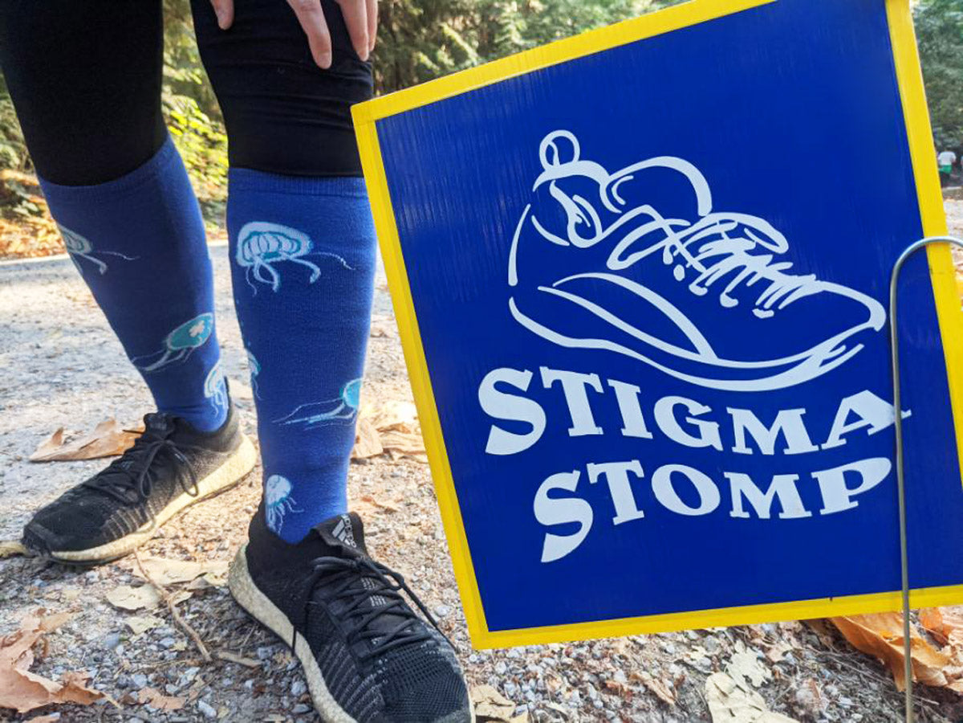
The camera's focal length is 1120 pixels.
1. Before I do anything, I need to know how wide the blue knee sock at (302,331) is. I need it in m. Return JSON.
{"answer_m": 0.095}
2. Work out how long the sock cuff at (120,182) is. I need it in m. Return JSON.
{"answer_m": 0.118}
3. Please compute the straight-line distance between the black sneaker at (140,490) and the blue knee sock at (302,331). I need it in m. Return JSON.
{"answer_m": 0.303}
